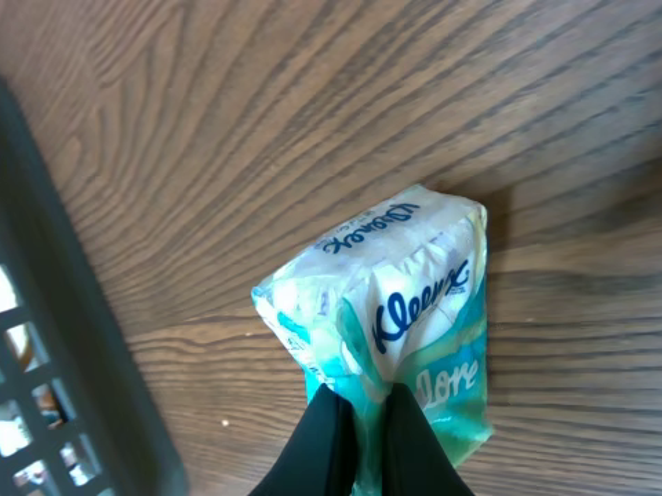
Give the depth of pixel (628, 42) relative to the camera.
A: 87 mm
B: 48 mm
A
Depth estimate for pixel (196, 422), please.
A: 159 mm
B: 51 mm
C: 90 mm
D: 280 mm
D
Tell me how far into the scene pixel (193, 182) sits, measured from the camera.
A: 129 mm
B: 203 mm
B
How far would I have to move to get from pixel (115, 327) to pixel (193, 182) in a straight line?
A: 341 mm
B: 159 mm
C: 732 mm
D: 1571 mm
B
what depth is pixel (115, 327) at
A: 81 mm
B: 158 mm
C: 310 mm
C
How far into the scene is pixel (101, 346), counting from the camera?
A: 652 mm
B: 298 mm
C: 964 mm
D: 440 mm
B
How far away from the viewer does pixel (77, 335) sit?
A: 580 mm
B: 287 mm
B
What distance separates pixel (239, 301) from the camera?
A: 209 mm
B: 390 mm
A
